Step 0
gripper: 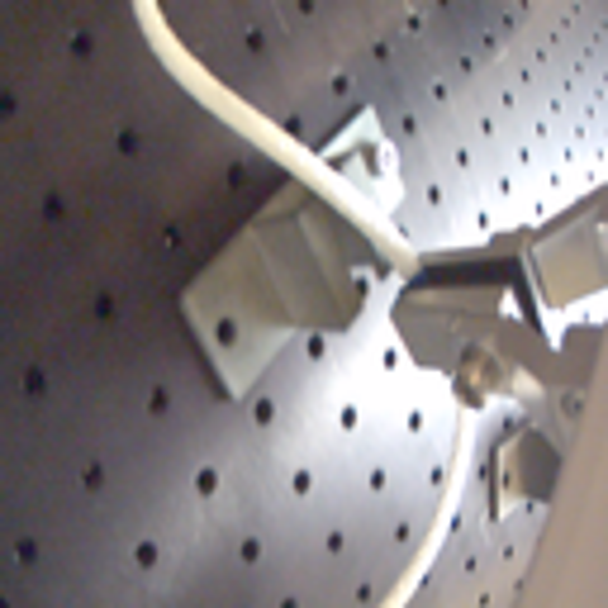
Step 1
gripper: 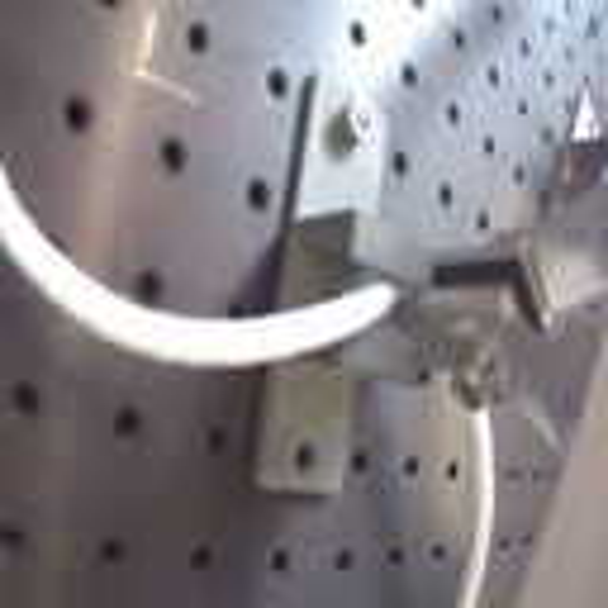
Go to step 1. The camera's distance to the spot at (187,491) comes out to one hundred eighteen millimetres.
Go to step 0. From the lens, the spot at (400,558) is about one hundred ninety-one millimetres away.
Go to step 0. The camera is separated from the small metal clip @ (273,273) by one hundred forty-nine millimetres.
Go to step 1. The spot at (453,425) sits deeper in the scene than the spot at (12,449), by eighty-five millimetres.
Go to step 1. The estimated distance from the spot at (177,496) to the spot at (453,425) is one hundred six millimetres.
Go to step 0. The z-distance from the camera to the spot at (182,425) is one hundred thirty-eight millimetres.
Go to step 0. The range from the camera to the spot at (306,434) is one hundred sixty-three millimetres.
